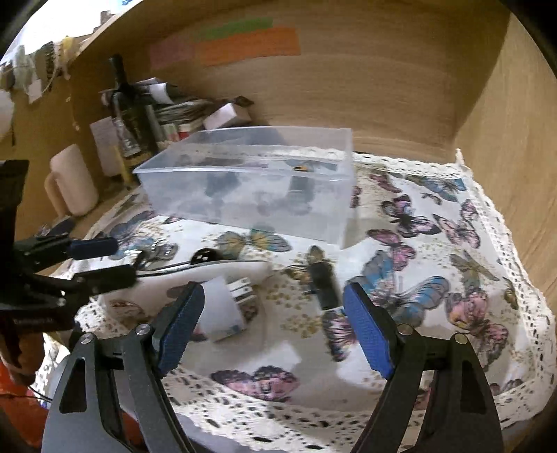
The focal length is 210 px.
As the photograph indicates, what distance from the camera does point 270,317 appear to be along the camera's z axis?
154 millimetres

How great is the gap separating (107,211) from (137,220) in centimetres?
13.4

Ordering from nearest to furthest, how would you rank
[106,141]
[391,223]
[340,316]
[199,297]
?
[199,297]
[340,316]
[391,223]
[106,141]

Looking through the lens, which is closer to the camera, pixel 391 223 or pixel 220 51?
pixel 391 223

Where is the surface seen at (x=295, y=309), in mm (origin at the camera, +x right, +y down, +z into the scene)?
(17, 60, 158)

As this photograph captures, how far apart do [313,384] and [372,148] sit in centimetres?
41.9

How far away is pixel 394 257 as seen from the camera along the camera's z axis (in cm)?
18.2

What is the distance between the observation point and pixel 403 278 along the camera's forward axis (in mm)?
163

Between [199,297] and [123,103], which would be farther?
[123,103]

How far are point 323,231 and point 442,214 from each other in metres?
0.18

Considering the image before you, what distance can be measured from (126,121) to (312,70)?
360mm

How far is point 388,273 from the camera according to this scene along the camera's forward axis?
170 mm

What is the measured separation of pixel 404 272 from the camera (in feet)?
0.55

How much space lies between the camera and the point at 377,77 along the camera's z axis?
0.29 metres

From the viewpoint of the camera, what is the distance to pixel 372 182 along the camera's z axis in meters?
0.28

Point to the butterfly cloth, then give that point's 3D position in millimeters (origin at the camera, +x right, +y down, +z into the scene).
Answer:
[434, 244], at (176, 14, 186)

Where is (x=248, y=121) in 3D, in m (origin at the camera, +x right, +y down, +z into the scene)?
(-0.053, -0.232, 0.411)

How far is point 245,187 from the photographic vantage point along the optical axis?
0.640 ft
